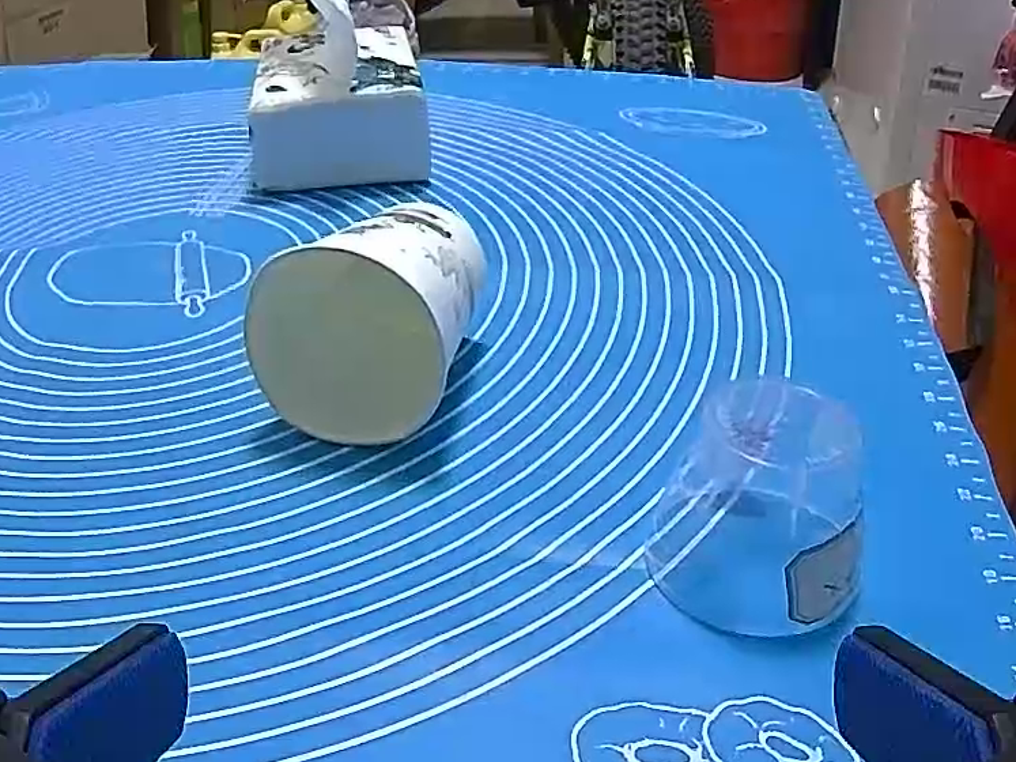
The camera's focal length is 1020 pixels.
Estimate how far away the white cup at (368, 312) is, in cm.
32.4
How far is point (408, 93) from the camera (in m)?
0.495
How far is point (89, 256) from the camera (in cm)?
45.3
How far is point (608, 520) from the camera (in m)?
0.309
